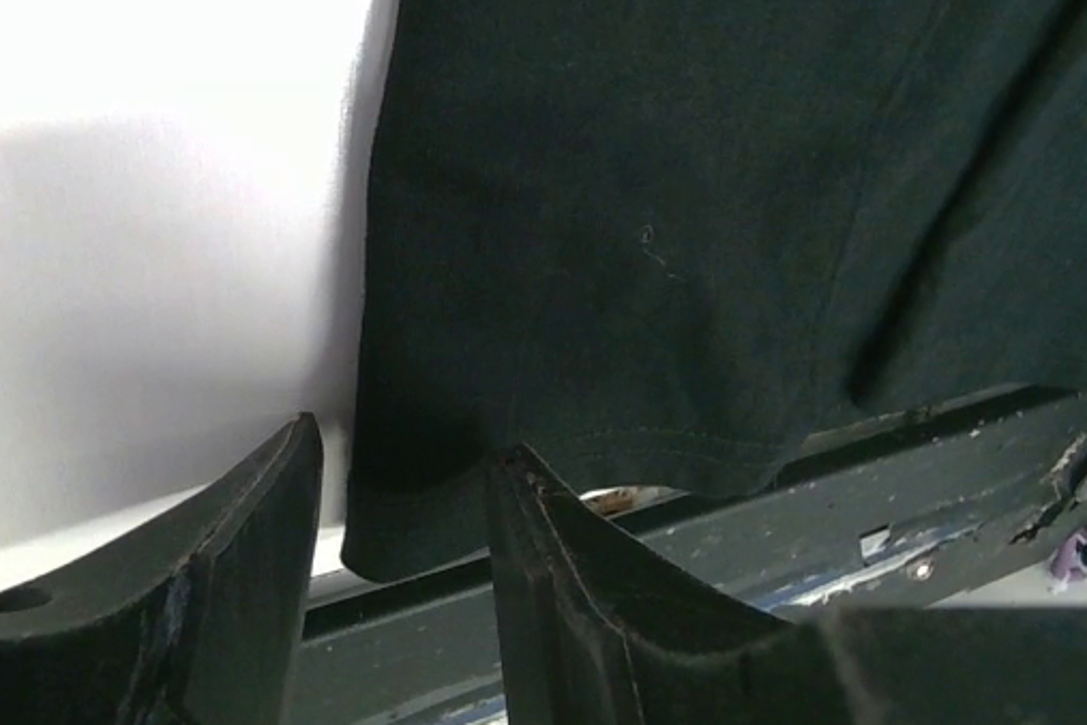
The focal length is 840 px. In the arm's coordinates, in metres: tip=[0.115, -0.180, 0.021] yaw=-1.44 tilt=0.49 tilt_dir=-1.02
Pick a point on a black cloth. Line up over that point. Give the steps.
Black cloth: pixel (740, 93)
Going straight down, the gripper lands at: (388, 448)
Gap right in the image ≈ 0.067 m
Gap up in the image ≈ 0.054 m
Image right, in the arm's axes = (cos(yaw), sin(yaw)) = (cos(-1.44), sin(-1.44)) = (0.130, -0.991)
Image up, in the arm's axes = (-sin(yaw), cos(yaw)) = (0.991, 0.130)
Move = gap right × image right + gap up × image up = 0.067 × (0.130, -0.991) + 0.054 × (0.991, 0.130) = (0.062, -0.059) m
New position = tip + move = (0.115, -0.180) + (0.062, -0.059) = (0.177, -0.239) m
Length of the move = √(0.062² + (-0.059)²) = 0.086 m
Lined up to begin with (within 0.02 m)? 0.086 ≥ 0.02, so no
